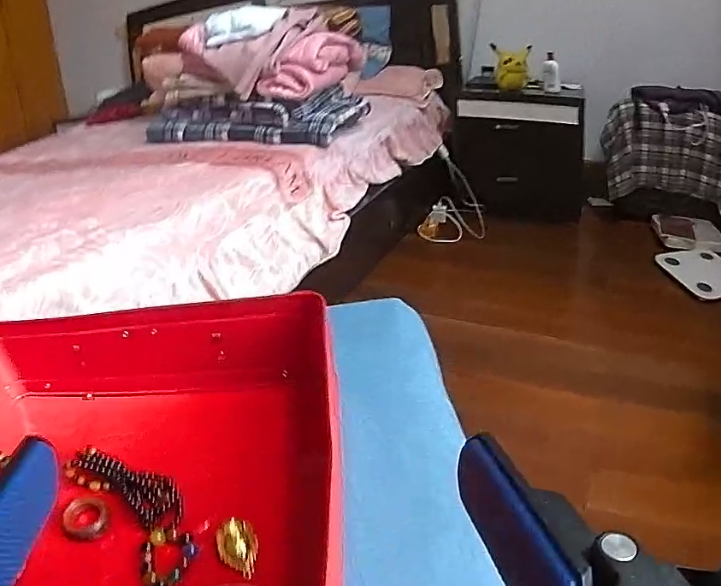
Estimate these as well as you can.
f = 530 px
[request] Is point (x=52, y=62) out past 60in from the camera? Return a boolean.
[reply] True
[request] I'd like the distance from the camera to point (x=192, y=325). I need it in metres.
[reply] Approximately 0.313m.
